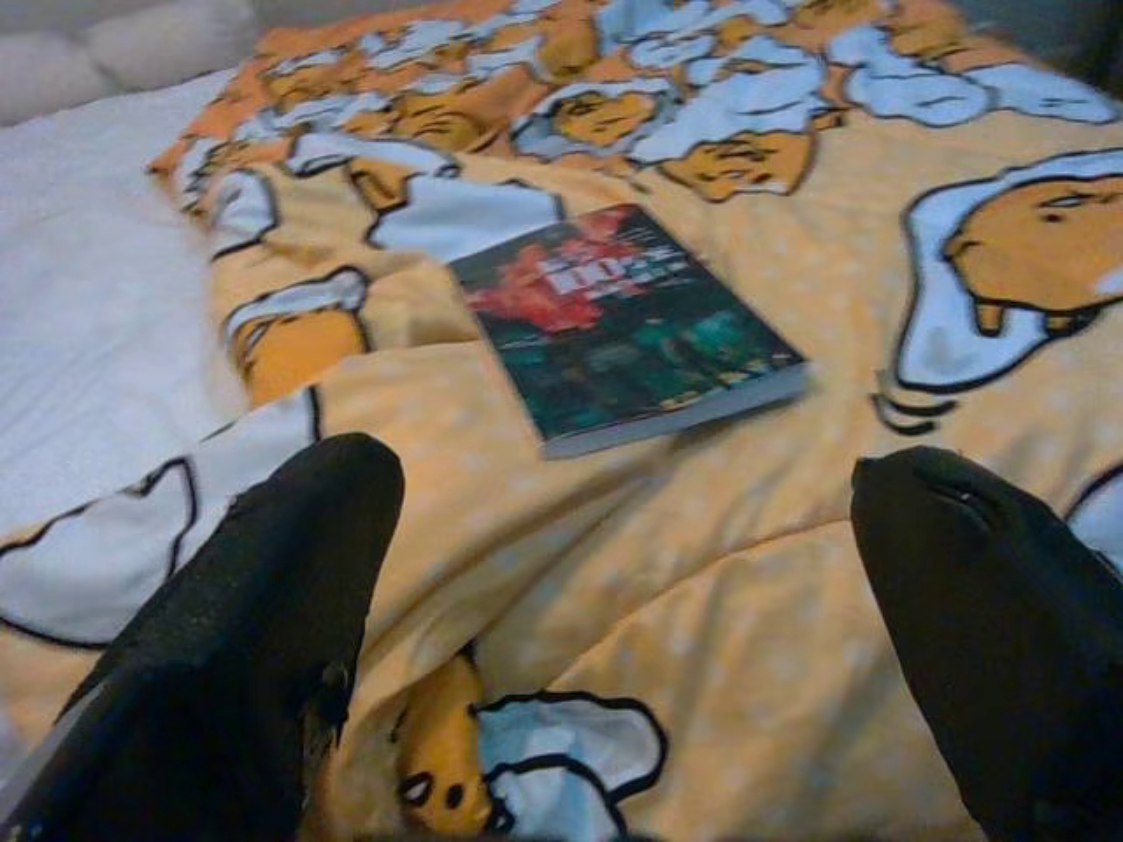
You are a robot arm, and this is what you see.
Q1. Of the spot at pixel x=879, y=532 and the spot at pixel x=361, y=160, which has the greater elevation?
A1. The spot at pixel x=879, y=532 is higher.

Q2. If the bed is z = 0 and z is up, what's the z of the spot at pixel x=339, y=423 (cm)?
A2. Its height is 2.2 cm.

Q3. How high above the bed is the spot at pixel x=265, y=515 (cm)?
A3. Its height is 19.2 cm.

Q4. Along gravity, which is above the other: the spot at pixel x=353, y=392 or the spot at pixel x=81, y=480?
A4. It's the spot at pixel x=353, y=392.

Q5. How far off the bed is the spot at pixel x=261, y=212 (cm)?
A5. Its height is 4.7 cm.

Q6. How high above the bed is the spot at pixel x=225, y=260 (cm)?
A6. It's 3.1 cm up.

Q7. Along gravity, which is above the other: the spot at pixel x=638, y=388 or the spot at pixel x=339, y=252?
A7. It's the spot at pixel x=339, y=252.

